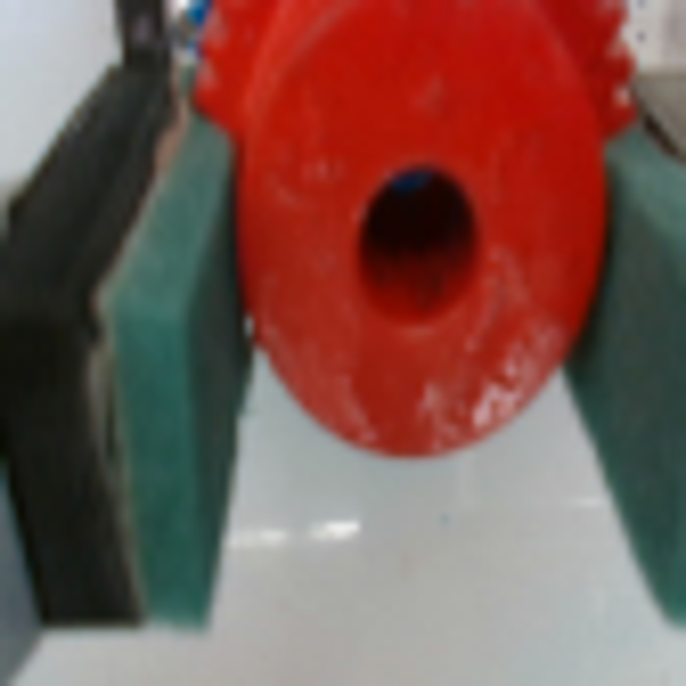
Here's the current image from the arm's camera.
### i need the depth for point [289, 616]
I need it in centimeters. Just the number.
41.1

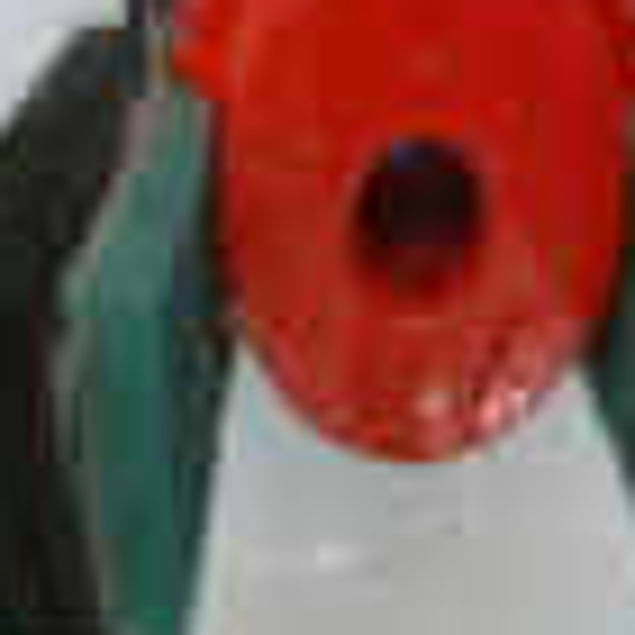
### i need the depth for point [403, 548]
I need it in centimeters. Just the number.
39.1

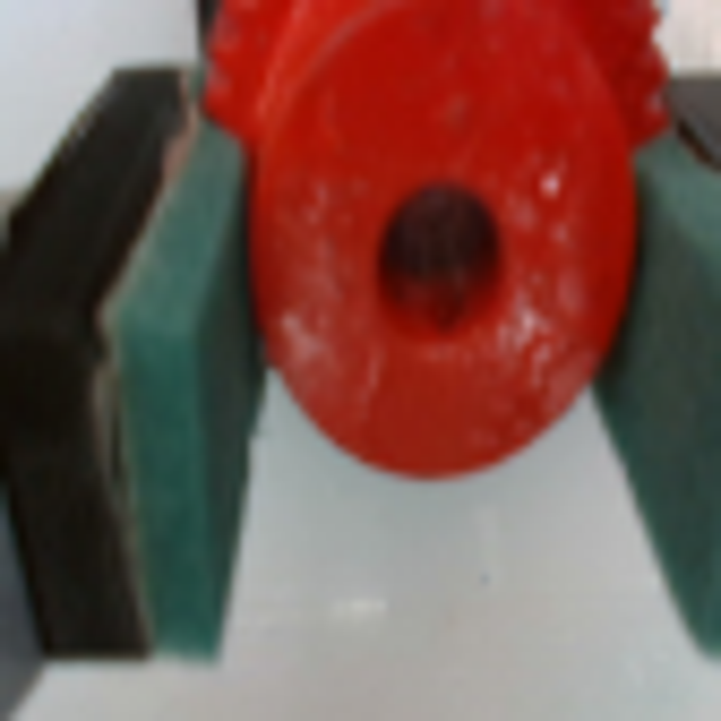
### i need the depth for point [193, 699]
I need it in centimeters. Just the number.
43.7

